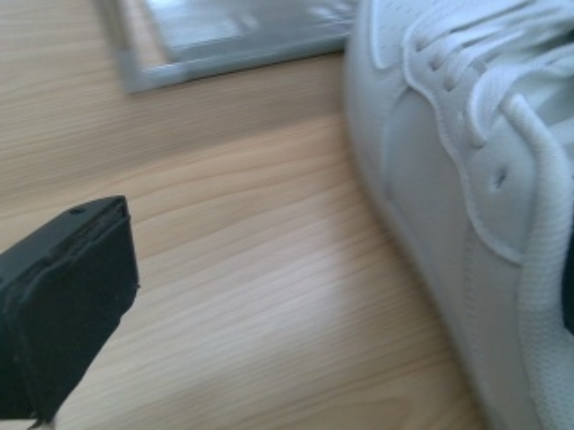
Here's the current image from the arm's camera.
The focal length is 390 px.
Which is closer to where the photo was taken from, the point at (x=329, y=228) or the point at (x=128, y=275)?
The point at (x=128, y=275)
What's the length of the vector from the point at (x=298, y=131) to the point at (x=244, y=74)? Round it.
Approx. 0.06 meters
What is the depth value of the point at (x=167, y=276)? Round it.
Approx. 0.17 meters
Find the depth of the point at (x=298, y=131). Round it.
Approx. 0.22 meters
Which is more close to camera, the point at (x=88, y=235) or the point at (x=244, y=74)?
The point at (x=88, y=235)
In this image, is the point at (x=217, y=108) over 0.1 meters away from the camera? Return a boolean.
True
